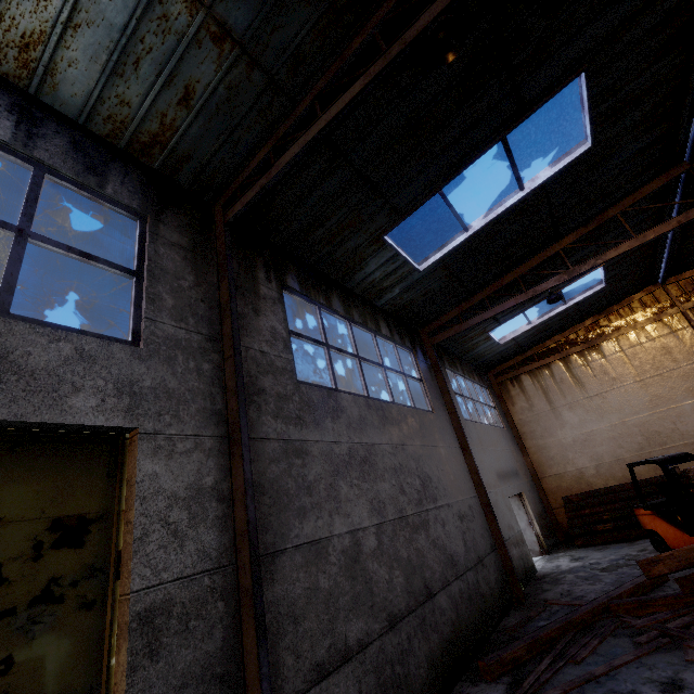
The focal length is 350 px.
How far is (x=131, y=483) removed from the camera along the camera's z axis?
3.27 meters

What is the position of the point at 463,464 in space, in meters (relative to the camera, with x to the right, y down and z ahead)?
(3.33, 3.36, 9.91)

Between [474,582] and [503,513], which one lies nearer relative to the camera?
[474,582]

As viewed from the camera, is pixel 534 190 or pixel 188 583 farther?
pixel 534 190

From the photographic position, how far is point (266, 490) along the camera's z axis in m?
4.30

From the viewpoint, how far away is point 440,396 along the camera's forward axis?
10.9 metres

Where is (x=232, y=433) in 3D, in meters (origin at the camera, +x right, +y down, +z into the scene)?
(-1.38, 1.04, 4.20)

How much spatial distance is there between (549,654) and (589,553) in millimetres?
7871

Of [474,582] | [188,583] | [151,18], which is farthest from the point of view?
[474,582]

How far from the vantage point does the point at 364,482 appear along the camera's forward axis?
5.95 m

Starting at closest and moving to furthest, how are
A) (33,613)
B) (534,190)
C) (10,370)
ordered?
1. (33,613)
2. (10,370)
3. (534,190)

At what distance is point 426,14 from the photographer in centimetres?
388

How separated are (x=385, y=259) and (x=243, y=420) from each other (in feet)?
18.6

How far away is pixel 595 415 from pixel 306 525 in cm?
1555

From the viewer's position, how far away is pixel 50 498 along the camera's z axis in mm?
2879

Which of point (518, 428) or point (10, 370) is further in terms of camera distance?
point (518, 428)

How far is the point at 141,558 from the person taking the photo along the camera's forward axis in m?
3.00

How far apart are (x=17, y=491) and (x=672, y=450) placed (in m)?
18.8

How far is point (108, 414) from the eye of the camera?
329 centimetres

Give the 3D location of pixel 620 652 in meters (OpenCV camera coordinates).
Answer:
(4.20, 4.69, 5.33)

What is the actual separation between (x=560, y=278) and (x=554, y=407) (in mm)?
8732

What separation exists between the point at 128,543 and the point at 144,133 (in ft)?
16.7

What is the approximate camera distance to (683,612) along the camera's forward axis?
227 inches
